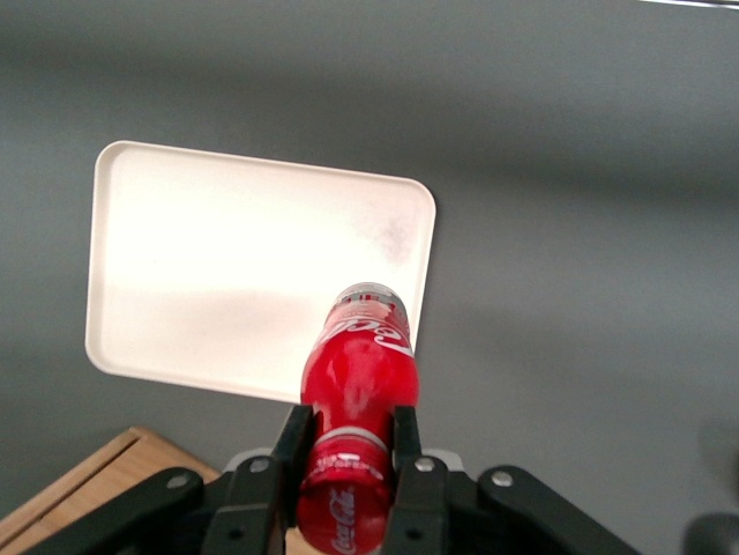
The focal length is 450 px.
Question: Which object has the greater depth, pixel (383,180) or the glossy red plastic coke bottle at pixel (356,399)?
Answer: pixel (383,180)

Question: Depth estimate for pixel (550,58), please. [cm]
Answer: 46.6cm

Question: What's the distance to pixel (605,78) from the camera position, in cm?
Answer: 46.6cm

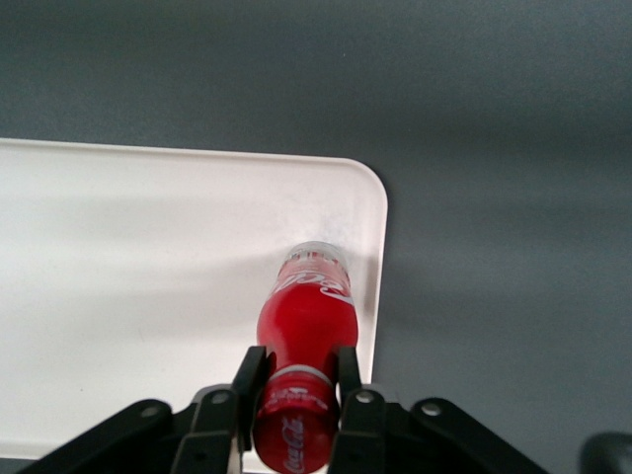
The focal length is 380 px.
Question: Which object has the greater depth, the coke bottle at pixel (307,325) or pixel (424,137)?
Answer: pixel (424,137)

Question: Depth estimate for pixel (543,63), please. [cm]
Answer: 26.7cm

Question: What's the distance to pixel (284,120) from the camera position, in cm?
Answer: 27.5cm

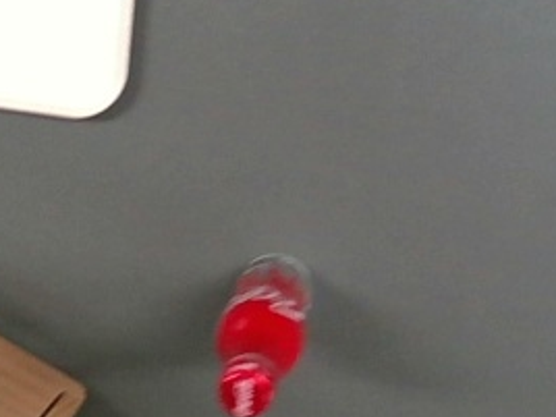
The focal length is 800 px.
Question: Which object has the greater depth, the bottle at pixel (256,339) or pixel (92,243)?
Answer: pixel (92,243)

Question: Depth estimate for pixel (108,48), please. [cm]
Answer: 55.6cm

Question: What's the distance to pixel (521,326) from the camera position, in cm?
Answer: 58.2cm

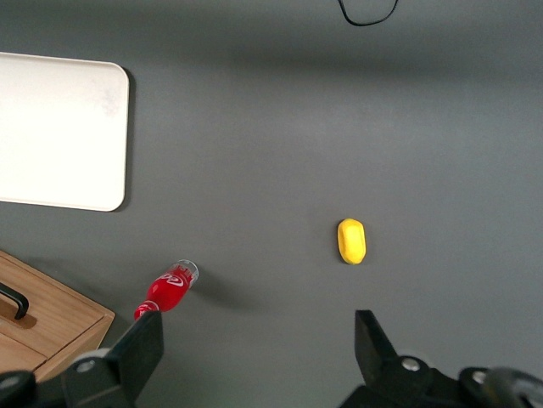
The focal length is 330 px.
Question: Which object has the greater depth, the tray at pixel (59,131) or the bottle at pixel (170,288)?
Answer: the tray

Question: Depth estimate for pixel (26,364), please. [cm]
Answer: 44.2cm

Question: What's the distance to pixel (77,393) from the camera position, in cm?
Answer: 8.1cm

